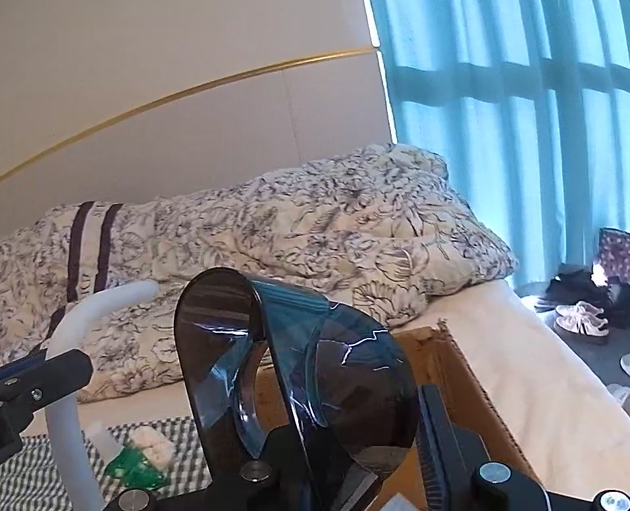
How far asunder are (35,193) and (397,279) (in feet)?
5.136

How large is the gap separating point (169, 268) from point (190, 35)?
2.826 feet

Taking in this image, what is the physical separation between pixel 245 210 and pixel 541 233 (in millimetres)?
1256

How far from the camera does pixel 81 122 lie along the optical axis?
4.431ft

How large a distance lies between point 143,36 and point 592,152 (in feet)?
6.170

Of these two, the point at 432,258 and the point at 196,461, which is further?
the point at 432,258

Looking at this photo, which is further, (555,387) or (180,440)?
(180,440)

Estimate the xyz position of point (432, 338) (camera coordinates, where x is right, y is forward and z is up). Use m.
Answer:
(0.116, 0.389, -0.083)

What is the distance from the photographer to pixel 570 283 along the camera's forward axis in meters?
1.576

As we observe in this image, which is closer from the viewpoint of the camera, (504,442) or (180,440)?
(504,442)

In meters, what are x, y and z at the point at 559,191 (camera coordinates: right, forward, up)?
(1.047, 1.523, 0.300)

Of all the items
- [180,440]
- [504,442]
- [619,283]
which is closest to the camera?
[504,442]

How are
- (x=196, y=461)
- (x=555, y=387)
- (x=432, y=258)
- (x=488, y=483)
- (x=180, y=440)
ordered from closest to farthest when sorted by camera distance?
1. (x=488, y=483)
2. (x=555, y=387)
3. (x=196, y=461)
4. (x=180, y=440)
5. (x=432, y=258)

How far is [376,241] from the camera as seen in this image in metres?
0.760

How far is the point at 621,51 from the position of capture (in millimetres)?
1245

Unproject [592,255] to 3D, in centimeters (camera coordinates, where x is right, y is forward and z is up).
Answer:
(130.7, 160.9, 2.5)

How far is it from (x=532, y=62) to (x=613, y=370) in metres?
1.207

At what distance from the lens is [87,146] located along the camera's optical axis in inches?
53.94

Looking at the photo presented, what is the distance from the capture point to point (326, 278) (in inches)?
29.50

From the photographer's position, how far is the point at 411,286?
65.6 centimetres

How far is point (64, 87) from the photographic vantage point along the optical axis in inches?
51.47

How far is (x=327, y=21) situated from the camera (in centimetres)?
124.1

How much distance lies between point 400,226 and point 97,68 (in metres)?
1.327
